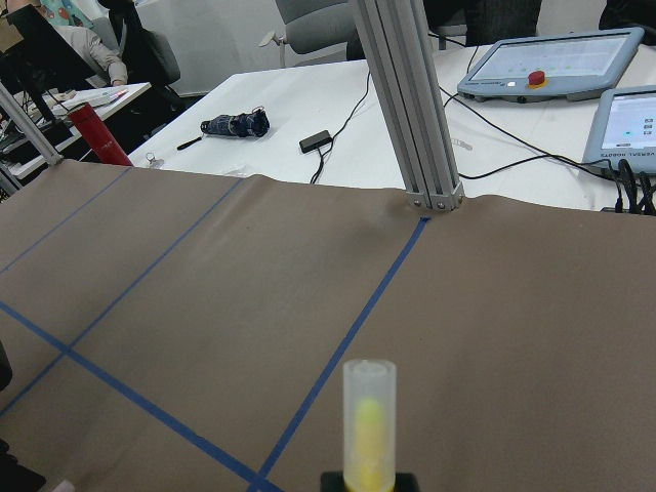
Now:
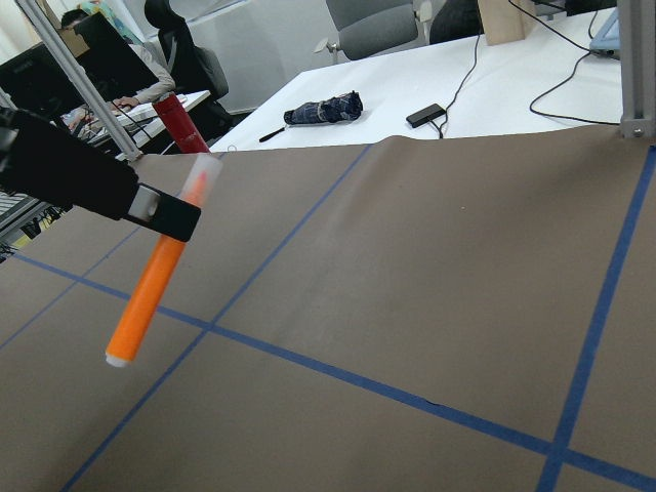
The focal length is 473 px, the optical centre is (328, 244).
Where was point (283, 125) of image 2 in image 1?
[200, 134]
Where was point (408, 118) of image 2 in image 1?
[301, 142]
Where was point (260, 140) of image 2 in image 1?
[178, 149]
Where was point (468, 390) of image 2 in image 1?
[224, 424]
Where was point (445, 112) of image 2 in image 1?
[331, 140]
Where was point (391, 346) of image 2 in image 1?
[187, 382]
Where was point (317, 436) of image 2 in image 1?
[113, 455]
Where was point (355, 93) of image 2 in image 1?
[261, 112]
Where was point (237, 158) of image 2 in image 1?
[137, 175]
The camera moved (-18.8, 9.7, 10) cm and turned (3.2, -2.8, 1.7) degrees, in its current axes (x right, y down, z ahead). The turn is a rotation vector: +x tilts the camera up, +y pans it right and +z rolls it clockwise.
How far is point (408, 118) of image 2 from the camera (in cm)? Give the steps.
In image 1: (301, 142)
Lens distortion: small
Corrected for the turn = (301, 142) rotated by (-3.2, 2.8, -1.7) degrees = (322, 170)
Parallax in x = 322 − 408 = -86 px
Pixels from centre = 322 − 328 = -6 px
Depth = (focal length × move right − pixels from centre × move ahead) ÷ parallax = (473 × (-18.8) − (-6) × 10) ÷ (-86) = (-8892.4 − (-60)) ÷ (-86) = -8832.4 ÷ (-86) = 102.7 cm
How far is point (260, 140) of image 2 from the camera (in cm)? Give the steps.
In image 1: (178, 149)
Lens distortion: small
Corrected for the turn = (178, 149) rotated by (-3.2, 2.8, -1.7) degrees = (202, 181)
Parallax in x = 202 − 260 = -58 px
Pixels from centre = 202 − 328 = -126 px
Depth = (focal length × move right − pixels from centre × move ahead) ÷ parallax = (473 × (-18.8) − (-126) × 10) ÷ (-58) = (-8892.4 − (-1260)) ÷ (-58) = -7632.4 ÷ (-58) = 131.6 cm
